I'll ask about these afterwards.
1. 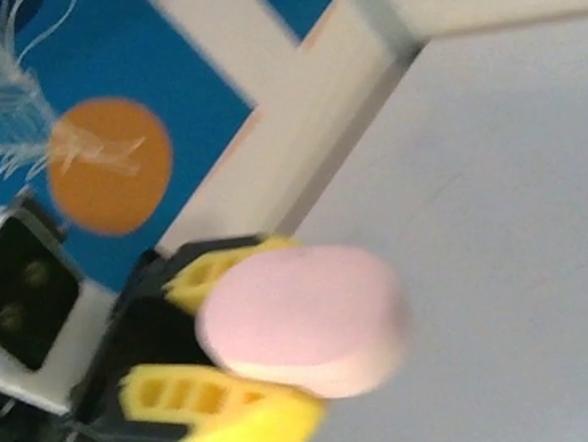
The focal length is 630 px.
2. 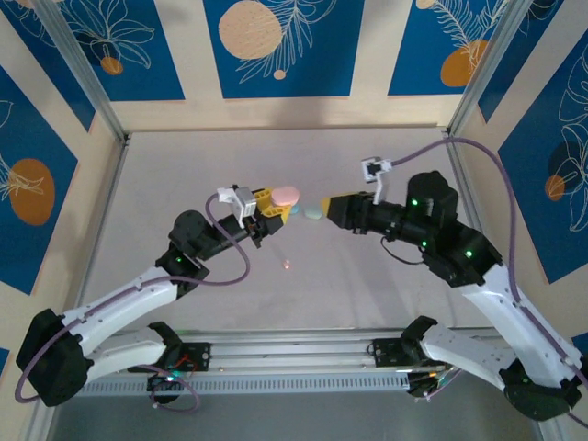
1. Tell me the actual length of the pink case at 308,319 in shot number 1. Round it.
6cm
